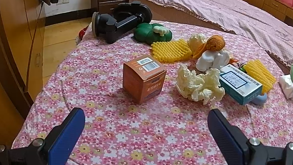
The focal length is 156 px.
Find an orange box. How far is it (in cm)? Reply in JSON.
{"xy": [144, 80], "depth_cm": 19.1}
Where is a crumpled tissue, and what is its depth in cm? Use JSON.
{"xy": [199, 85], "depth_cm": 21.8}
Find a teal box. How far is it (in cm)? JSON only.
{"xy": [241, 85], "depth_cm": 21.4}
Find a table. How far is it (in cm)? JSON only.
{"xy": [149, 151], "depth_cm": 16.2}
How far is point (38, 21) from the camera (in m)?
1.008
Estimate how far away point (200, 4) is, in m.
1.137
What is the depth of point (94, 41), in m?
0.346
